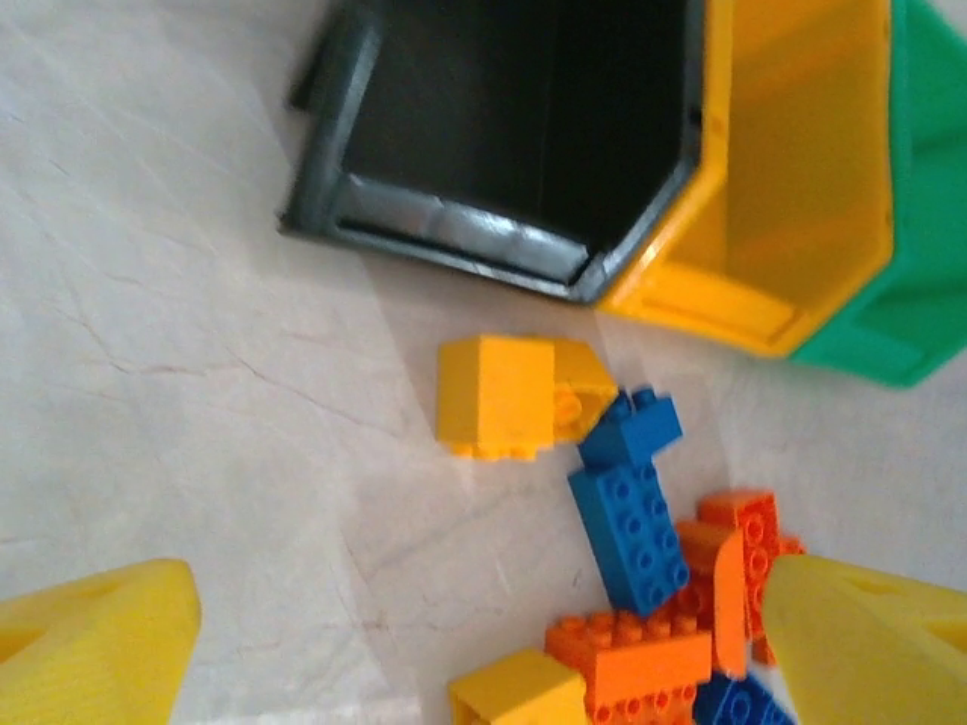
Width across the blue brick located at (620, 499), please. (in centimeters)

3.6 centimeters.

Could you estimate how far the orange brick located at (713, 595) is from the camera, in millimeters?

252 millimeters.

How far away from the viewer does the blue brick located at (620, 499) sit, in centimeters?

23.9 centimeters.

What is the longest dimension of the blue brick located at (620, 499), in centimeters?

6.2 centimeters.

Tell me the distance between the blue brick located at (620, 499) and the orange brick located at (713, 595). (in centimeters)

6.4 centimeters.

